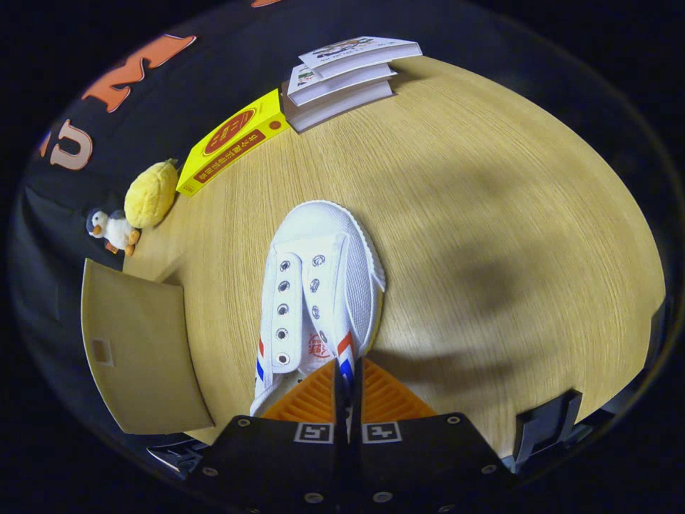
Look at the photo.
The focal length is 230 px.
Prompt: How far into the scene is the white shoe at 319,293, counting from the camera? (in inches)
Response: 6.1

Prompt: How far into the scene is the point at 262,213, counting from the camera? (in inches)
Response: 10.6

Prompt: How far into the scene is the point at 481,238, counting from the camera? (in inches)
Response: 6.3

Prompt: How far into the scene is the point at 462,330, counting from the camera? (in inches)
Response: 5.6

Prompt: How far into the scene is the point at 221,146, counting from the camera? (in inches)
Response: 13.0

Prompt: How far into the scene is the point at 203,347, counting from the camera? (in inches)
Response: 9.5

